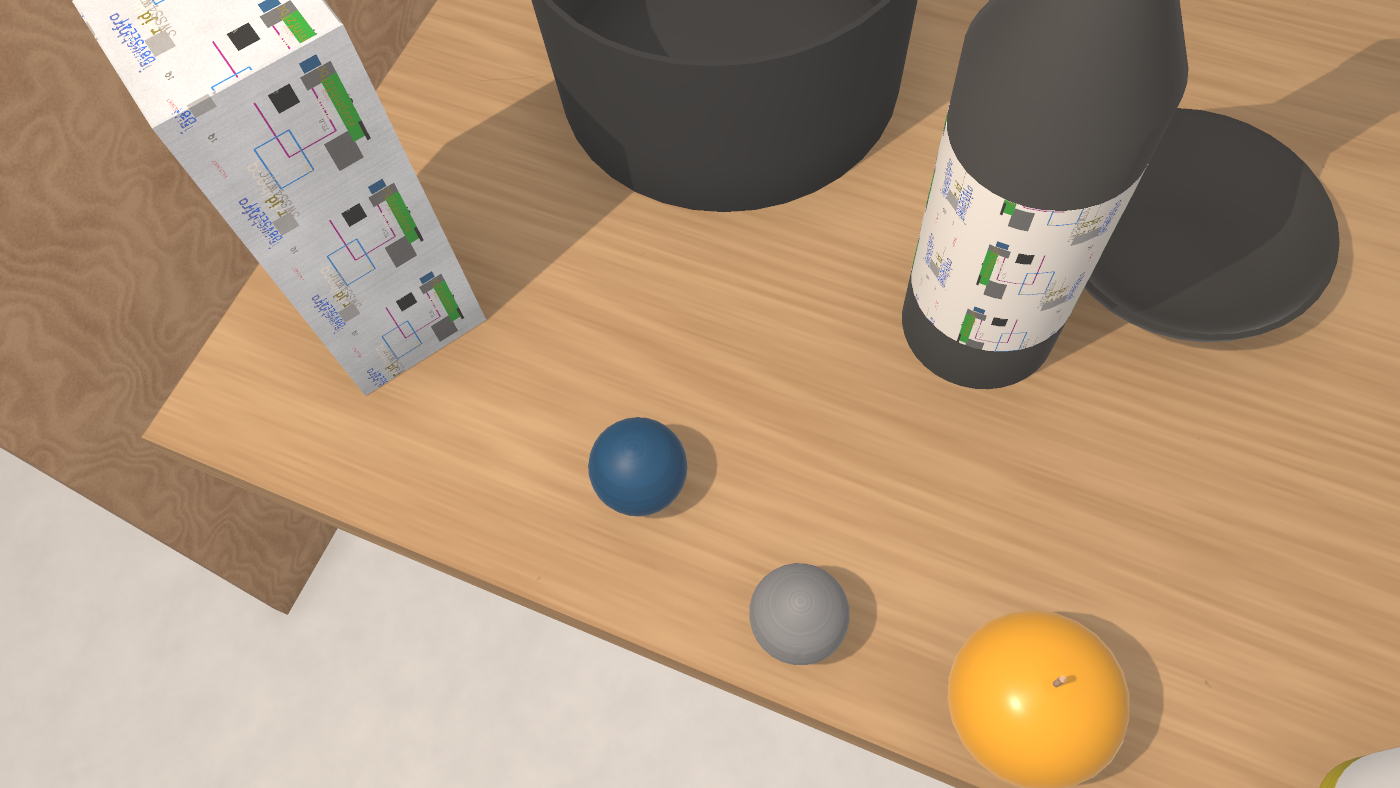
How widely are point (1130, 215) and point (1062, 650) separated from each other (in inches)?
10.03

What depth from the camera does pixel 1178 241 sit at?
0.548 m

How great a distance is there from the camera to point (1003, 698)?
1.329 ft

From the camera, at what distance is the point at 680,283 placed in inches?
22.00

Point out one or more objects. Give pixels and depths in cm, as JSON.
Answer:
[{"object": "ball", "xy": [637, 466], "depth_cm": 47.0}, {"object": "bowl", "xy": [1218, 235], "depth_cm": 54.8}]

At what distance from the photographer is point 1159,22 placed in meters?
0.332

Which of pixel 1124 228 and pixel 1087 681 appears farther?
pixel 1124 228

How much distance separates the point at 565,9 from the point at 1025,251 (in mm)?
322

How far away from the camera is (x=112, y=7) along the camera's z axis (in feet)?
1.234

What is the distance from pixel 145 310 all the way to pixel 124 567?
55.9cm

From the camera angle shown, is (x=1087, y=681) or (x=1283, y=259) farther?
(x=1283, y=259)

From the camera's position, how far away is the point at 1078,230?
40.1cm

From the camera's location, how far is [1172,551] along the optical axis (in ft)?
1.591

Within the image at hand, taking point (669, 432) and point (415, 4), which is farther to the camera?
point (415, 4)

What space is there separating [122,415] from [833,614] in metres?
0.711

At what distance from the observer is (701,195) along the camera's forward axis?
564 millimetres

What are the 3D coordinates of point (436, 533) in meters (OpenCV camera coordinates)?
(-0.124, 0.066, 0.508)

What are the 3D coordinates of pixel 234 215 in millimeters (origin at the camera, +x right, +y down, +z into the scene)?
(-174, -67, 402)
